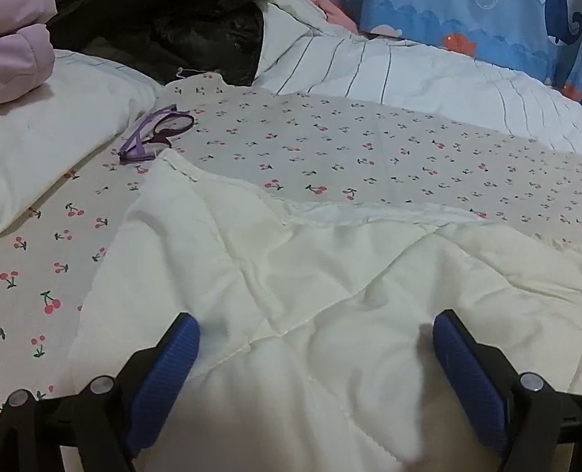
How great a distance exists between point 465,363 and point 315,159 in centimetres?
26.9

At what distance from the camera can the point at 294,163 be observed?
0.316 meters

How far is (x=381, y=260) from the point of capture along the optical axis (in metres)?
0.149

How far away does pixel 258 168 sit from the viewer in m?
0.302

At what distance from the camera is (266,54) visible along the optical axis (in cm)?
51.7

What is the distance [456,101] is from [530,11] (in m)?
0.538

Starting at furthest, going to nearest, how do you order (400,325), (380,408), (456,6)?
(456,6) > (400,325) > (380,408)

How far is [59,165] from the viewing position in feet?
0.749

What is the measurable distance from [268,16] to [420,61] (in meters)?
0.322

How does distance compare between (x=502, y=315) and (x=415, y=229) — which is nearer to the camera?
(x=502, y=315)

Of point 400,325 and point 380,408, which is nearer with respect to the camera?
point 380,408

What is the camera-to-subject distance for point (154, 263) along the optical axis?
0.140m

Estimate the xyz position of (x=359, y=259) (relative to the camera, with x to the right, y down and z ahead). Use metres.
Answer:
(0.031, 0.011, 0.149)

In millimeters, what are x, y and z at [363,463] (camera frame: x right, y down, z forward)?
(22, 74, 88)

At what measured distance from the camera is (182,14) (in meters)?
0.408

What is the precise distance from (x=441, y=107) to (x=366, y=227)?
1.445 ft

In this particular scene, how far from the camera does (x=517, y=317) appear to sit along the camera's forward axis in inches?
4.64

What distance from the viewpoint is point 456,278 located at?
13.6 centimetres

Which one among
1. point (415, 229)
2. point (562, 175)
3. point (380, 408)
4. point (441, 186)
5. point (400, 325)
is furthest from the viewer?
point (562, 175)

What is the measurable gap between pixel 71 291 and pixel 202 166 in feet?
0.542

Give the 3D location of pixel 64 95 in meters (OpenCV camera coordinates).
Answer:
(-0.232, -0.140, 0.257)

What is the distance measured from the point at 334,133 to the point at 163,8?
32.7 cm
